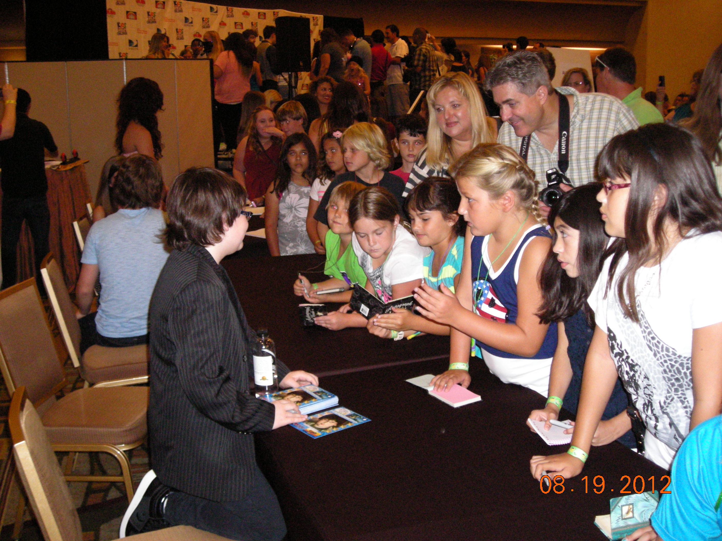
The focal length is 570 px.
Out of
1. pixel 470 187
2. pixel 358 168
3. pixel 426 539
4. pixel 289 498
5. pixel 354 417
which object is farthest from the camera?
pixel 358 168

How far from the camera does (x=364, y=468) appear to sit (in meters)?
1.36

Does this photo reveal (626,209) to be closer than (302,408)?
Yes

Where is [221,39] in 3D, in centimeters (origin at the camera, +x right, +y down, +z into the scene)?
(-252, -418, 1032)

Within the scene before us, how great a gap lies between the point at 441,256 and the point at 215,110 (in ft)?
18.1

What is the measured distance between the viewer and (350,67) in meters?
7.52

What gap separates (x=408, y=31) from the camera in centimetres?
1409

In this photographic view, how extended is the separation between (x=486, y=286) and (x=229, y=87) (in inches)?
286

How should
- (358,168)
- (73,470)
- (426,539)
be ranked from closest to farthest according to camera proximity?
(426,539)
(73,470)
(358,168)

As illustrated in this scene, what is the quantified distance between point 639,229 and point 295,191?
3.20 meters

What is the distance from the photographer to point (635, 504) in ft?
3.72

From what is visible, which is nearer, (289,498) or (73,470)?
(289,498)

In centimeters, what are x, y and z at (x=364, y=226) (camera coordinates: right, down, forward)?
(1, -20, 256)

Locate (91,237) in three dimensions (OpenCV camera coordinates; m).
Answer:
(-1.36, -0.17, 2.89)

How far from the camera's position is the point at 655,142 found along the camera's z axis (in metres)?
1.23

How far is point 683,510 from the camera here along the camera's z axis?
3.21ft

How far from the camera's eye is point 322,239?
12.5ft

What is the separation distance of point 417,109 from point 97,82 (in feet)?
12.4

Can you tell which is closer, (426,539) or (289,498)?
(426,539)

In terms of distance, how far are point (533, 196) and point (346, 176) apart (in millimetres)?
1983

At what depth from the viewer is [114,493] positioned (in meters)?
2.65

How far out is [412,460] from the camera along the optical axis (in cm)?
139

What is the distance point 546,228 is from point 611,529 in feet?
3.36
